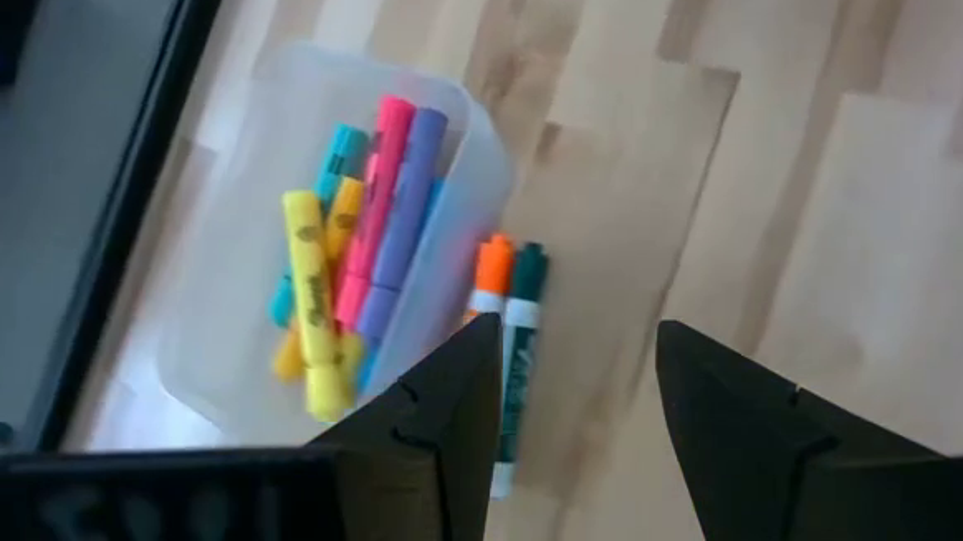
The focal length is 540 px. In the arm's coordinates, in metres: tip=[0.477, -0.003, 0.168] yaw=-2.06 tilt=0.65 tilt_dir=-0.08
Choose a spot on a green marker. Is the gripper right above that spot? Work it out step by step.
Green marker: at (531, 260)
Where the gripper would land: (652, 363)
Gap right in the image ≈ -0.053 m
Gap up in the image ≈ 0.049 m
Image right, in the arm's axes = (cos(yaw), sin(yaw)) = (cos(-2.06), sin(-2.06)) = (-0.470, -0.883)
Image up, in the arm's axes = (-sin(yaw), cos(yaw)) = (0.883, -0.470)
Move = gap right · image right + gap up · image up = -0.053 · (-0.470, -0.883) + 0.049 · (0.883, -0.470) = (0.068, 0.024) m
Goal = tip + move = (0.477, -0.003) + (0.068, 0.024) = (0.545, 0.021) m
Distance to move = √(0.068² + 0.024²) = 0.072 m
Lined up (within 0.02 m)? 0.072 ≥ 0.02, so no
